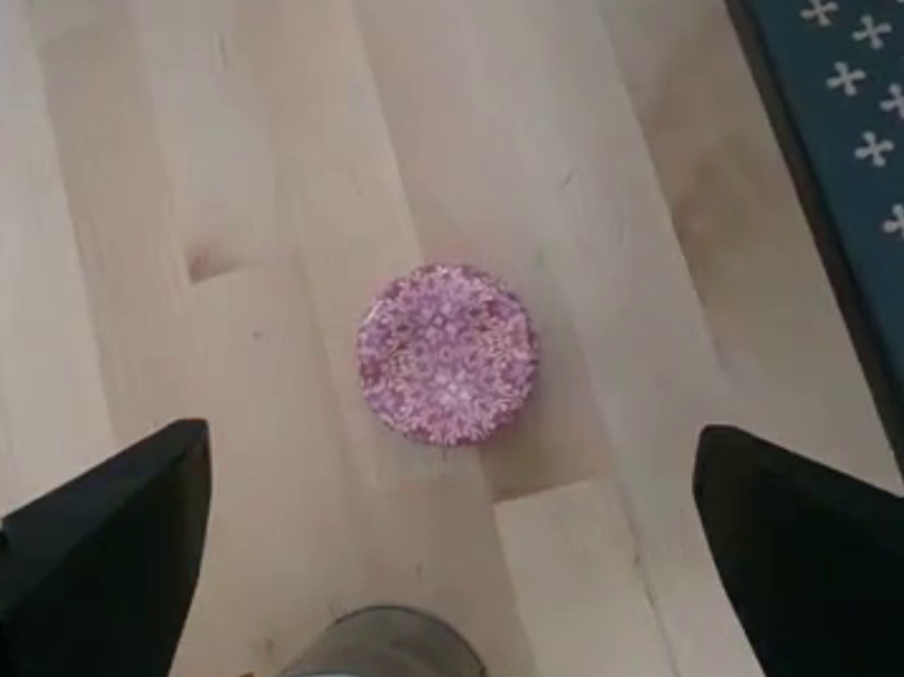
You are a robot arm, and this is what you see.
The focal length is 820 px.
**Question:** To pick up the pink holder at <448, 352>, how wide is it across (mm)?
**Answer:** About 61 millimeters.

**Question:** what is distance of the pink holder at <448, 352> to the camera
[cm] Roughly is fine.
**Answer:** About 27 centimeters.

